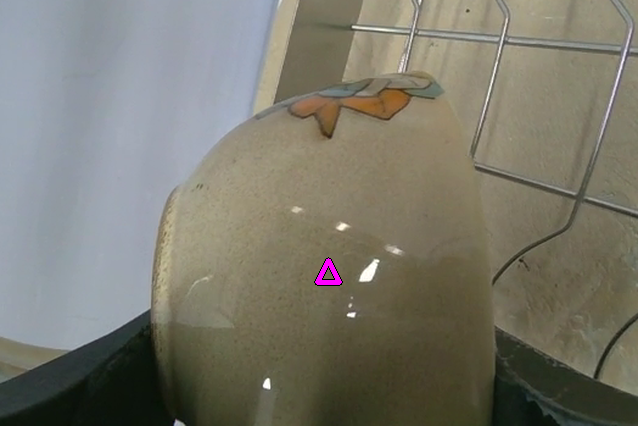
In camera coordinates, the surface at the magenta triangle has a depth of 8 centimeters.
